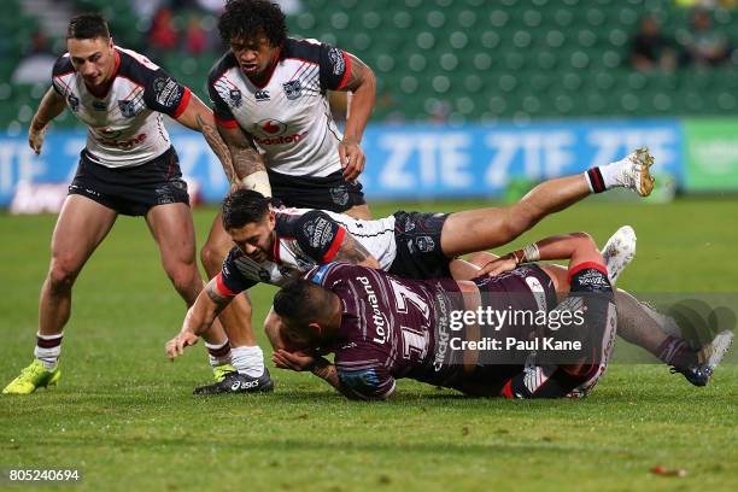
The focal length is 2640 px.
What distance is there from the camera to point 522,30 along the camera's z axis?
5741cm

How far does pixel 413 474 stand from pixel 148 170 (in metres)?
6.85

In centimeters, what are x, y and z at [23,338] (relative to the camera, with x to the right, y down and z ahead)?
(-295, 79, 2256)

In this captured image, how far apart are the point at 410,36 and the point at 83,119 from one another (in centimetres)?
4001

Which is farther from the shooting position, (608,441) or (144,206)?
(144,206)

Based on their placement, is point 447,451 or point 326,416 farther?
point 326,416

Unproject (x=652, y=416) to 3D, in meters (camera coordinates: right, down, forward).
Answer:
(1.43, 0.86, 13.34)

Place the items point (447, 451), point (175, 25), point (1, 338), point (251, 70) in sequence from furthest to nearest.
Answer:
1. point (175, 25)
2. point (1, 338)
3. point (251, 70)
4. point (447, 451)

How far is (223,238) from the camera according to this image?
16.6 meters

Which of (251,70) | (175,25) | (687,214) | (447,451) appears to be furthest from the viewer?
(175,25)

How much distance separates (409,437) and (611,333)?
2605 millimetres

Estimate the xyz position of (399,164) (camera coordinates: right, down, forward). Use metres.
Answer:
(0.55, -1.46, 47.28)

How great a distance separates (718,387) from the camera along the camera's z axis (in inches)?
616

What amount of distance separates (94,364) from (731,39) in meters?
39.7

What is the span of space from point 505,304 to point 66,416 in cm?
252

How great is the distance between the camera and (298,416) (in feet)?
44.9

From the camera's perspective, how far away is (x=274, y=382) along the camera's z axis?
17375mm

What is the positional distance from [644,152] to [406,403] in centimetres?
201

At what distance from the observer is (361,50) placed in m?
55.7

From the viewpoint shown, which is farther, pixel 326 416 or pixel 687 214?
pixel 687 214

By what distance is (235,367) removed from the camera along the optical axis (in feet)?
54.9

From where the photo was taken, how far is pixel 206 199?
47.3 meters

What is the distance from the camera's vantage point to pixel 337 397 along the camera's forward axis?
15.4 metres
